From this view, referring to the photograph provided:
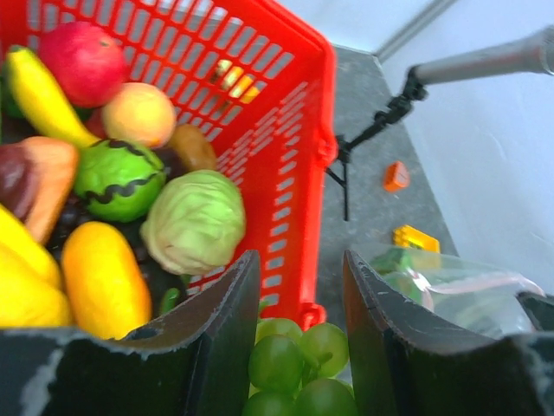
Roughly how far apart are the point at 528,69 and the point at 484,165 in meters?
0.468

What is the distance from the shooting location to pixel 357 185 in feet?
2.353

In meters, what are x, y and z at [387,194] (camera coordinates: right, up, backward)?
(0.229, 0.028, -0.759)

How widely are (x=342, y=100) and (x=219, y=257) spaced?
1.858 ft

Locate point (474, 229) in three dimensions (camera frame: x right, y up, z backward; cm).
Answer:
(45.7, -4.9, -82.8)

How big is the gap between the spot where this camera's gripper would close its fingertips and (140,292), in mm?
201

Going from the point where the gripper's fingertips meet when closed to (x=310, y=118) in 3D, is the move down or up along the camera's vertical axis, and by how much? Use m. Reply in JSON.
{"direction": "up", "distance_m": 0.105}

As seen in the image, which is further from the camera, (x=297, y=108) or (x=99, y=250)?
(x=297, y=108)

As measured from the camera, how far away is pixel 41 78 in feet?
1.135

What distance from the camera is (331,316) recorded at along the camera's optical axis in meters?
0.572

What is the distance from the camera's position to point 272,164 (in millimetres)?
385

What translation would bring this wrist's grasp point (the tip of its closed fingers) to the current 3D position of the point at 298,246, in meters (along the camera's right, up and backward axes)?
(0.008, -0.011, -0.146)

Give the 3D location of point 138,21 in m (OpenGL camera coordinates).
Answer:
(-0.142, 0.193, -0.397)

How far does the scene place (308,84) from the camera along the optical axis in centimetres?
39.2

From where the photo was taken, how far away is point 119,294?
0.290 meters

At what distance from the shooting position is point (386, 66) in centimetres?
96.5

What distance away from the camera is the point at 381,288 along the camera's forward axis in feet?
0.324

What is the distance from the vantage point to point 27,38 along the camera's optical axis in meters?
0.404

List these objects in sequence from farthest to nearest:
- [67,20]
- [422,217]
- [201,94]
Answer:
1. [422,217]
2. [201,94]
3. [67,20]

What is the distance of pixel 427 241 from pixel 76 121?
62.9 centimetres

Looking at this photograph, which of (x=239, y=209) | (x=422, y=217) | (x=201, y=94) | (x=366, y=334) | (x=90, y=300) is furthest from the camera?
(x=422, y=217)

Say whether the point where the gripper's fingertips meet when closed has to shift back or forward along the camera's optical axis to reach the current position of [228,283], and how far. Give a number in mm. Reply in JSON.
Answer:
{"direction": "back", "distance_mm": 43}

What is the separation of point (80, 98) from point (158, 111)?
7.7cm

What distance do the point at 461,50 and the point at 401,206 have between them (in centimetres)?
38.5

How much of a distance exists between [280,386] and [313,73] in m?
0.341

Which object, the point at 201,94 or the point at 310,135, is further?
the point at 201,94

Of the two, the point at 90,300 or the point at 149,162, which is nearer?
the point at 90,300
